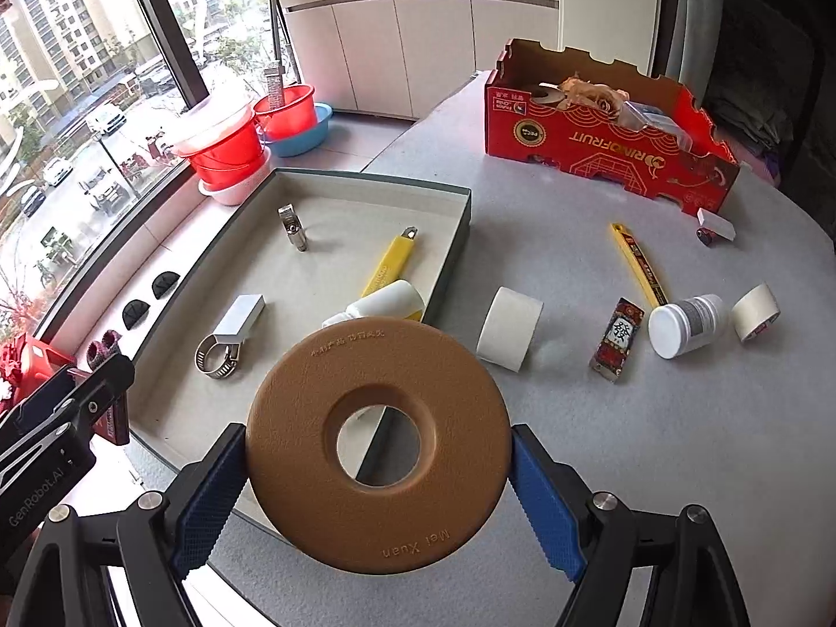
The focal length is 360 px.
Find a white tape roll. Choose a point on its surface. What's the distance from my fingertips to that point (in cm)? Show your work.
Where the fingertips would meet: at (381, 429), depth ≈ 12.9 cm
White tape roll: at (509, 329), depth ≈ 19.8 cm
Forward = object depth - fingertip depth = 19.8 - 12.9 = 6.9 cm
Right of the fingertips ≈ 7.5 cm
Down from the fingertips ≈ -3.7 cm
Straight-line distance = √(forward² + right² + down²) = √(6.9² + 7.5² + (-3.7)²) = 10.8 cm
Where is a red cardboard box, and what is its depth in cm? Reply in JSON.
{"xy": [606, 139], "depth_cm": 26.4}
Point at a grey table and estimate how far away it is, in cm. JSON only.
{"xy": [634, 427], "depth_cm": 19.1}
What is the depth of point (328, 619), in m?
0.17
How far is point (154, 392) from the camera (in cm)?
26.1
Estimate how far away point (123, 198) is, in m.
1.15
